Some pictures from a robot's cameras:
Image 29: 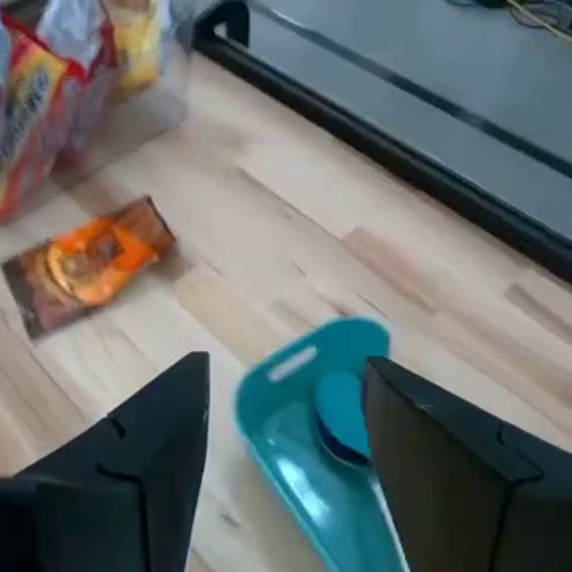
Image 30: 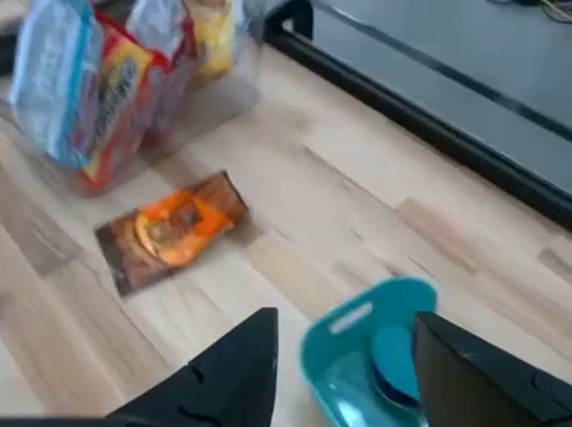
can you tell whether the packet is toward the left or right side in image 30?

left

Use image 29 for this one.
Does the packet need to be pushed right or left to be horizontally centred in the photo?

right

